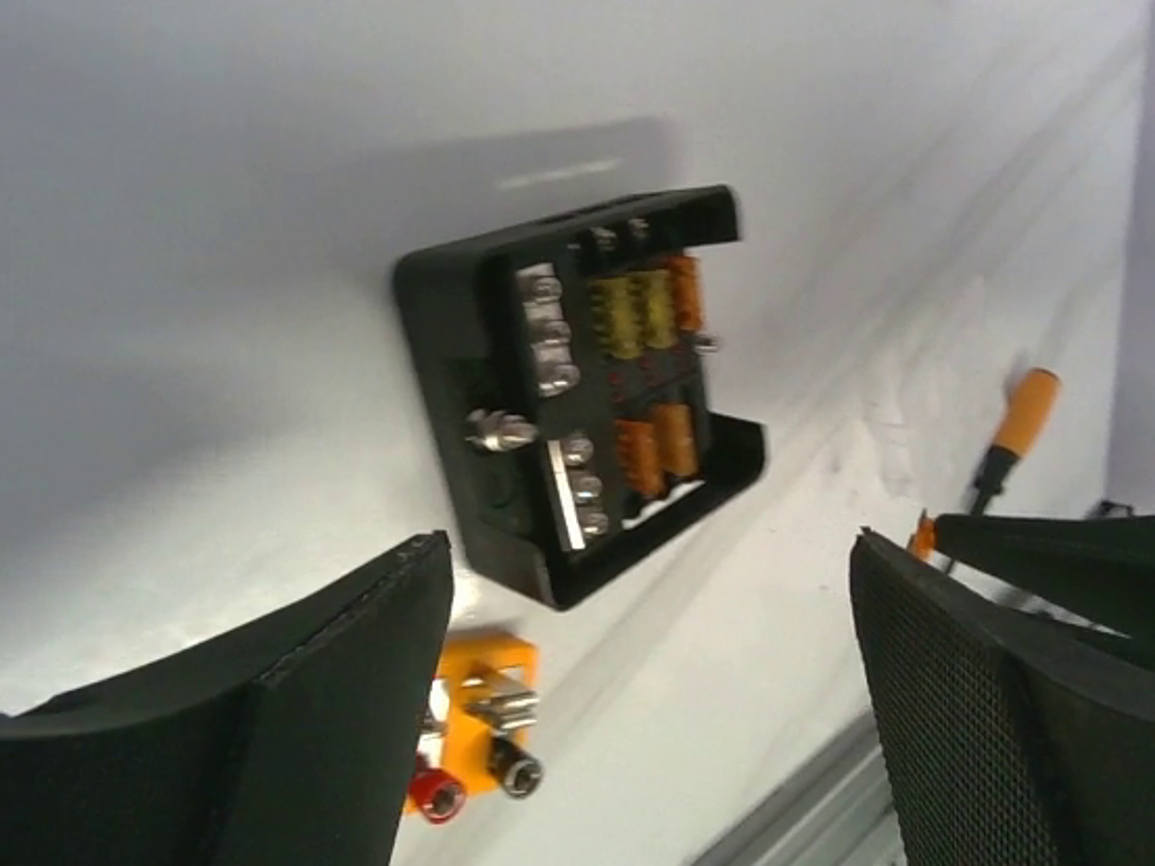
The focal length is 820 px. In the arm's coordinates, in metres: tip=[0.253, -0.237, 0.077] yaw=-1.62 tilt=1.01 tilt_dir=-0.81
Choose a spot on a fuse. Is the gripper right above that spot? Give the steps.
Fuse: at (675, 435)
Spot straight below the gripper: (413, 479)
Error right in the image: about 0.056 m
Error up in the image: about 0.007 m
Image right, in the arm's axes = (cos(yaw), sin(yaw)) = (cos(-1.62), sin(-1.62)) = (-0.049, -0.999)
Image up, in the arm's axes = (-sin(yaw), cos(yaw)) = (0.999, -0.049)
Move = error right * image right + error up * image up = 0.056 * (-0.049, -0.999) + 0.007 * (0.999, -0.049) = (0.004, -0.056) m
Goal = tip + move = (0.253, -0.237) + (0.004, -0.056) = (0.257, -0.293) m
Length of the move = sqrt(0.004^2 + (-0.056)^2) = 0.056 m
Lined up (within 0.02 m)? 0.056 >= 0.02, so no
